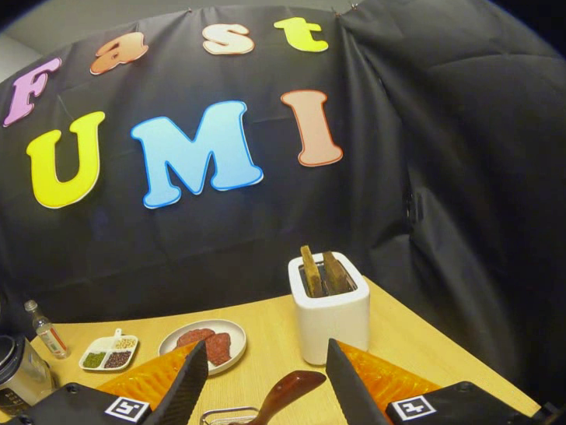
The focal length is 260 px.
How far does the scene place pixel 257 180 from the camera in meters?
0.732

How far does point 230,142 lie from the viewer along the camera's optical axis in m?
0.711

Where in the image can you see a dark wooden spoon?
(274,411)

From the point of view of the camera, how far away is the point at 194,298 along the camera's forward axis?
70.1 centimetres

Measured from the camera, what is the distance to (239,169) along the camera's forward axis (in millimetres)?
719

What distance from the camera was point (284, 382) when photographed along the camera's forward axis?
0.145 meters

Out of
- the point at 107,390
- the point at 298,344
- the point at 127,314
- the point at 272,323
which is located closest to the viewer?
the point at 107,390

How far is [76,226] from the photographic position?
23.55 inches

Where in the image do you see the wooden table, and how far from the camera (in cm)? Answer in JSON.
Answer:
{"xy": [428, 352], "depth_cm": 31.5}

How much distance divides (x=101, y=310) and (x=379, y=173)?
3.608 ft

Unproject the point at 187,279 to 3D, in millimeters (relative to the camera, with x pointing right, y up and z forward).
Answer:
(-290, -228, 695)

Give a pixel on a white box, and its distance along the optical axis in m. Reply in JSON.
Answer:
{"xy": [328, 309], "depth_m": 0.325}

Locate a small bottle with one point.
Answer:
(47, 331)

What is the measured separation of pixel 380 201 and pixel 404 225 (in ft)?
0.430

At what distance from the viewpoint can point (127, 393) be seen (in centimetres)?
6.0

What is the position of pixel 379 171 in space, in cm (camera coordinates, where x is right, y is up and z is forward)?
(32.5, 16.3, 79.5)

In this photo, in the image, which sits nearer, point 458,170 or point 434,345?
point 434,345

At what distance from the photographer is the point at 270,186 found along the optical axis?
2.429 feet

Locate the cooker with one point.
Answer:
(0, 371)

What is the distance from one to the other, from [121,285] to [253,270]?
0.443 metres

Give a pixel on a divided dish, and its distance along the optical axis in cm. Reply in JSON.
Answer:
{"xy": [110, 352], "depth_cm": 40.4}

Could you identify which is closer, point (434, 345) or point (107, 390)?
point (107, 390)

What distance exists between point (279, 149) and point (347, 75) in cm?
46.4
